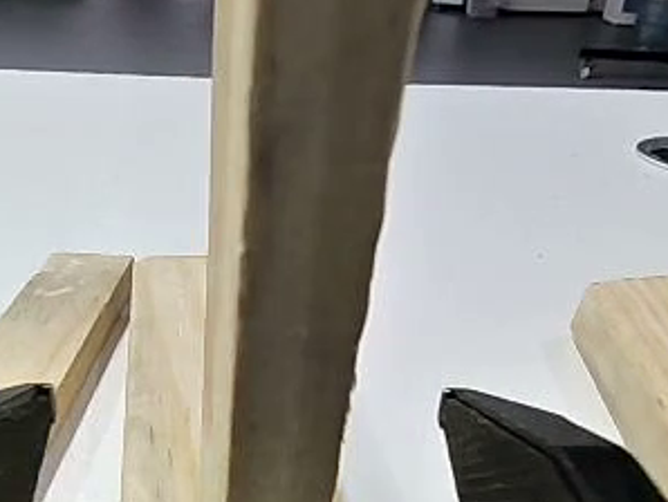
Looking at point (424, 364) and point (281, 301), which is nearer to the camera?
point (281, 301)

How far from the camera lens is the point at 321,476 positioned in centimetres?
6.1

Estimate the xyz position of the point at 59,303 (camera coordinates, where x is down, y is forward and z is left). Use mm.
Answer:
(14, 173, 73)

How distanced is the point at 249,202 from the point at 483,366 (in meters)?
0.14

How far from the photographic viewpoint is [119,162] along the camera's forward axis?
30.2 cm

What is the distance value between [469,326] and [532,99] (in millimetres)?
262

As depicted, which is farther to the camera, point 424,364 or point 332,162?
point 424,364

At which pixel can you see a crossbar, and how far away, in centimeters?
(305, 211), 5.1 centimeters

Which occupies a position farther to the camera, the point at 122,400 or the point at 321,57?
the point at 122,400

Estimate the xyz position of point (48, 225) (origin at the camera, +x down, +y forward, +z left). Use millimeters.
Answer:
(-10, 243, 104)

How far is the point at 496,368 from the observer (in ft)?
0.60

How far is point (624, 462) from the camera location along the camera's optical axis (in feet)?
0.23

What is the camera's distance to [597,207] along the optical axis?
28.8cm

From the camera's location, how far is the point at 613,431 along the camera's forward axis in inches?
6.34

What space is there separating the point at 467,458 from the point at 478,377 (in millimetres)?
89

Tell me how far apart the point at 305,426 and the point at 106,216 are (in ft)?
0.69

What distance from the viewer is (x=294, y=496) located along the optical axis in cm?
6.1

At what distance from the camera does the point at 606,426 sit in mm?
163
